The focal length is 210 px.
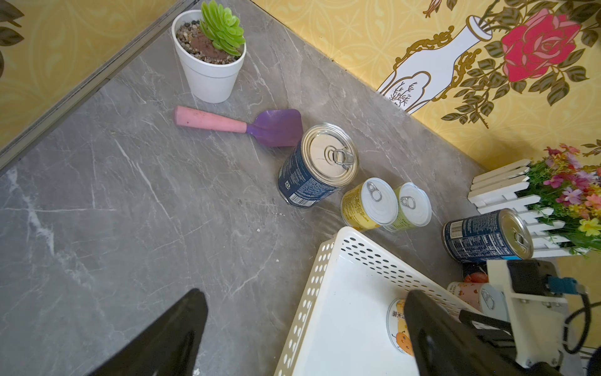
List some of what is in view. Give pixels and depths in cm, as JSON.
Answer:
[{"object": "pink-handled purple scoop", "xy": [240, 125], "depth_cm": 33.7}]

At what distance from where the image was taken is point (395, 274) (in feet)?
1.048

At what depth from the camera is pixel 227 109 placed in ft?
1.175

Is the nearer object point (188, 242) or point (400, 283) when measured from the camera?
point (188, 242)

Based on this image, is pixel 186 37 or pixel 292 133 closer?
pixel 186 37

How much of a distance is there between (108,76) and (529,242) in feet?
2.569

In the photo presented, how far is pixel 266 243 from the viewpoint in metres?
0.311

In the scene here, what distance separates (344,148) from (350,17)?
0.345m

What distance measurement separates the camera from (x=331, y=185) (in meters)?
0.260

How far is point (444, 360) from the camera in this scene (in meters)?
0.072

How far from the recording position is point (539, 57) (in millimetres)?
417

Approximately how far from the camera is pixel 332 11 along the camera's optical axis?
46.2 centimetres

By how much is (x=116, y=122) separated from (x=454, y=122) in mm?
740

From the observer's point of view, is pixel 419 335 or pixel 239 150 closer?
pixel 419 335

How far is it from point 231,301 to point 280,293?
0.218ft

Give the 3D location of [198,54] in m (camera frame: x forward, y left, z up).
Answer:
(0.280, 0.138, 0.159)

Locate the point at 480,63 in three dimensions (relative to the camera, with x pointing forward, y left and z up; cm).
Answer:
(45.5, -38.7, 24.1)

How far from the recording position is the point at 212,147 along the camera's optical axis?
326 millimetres
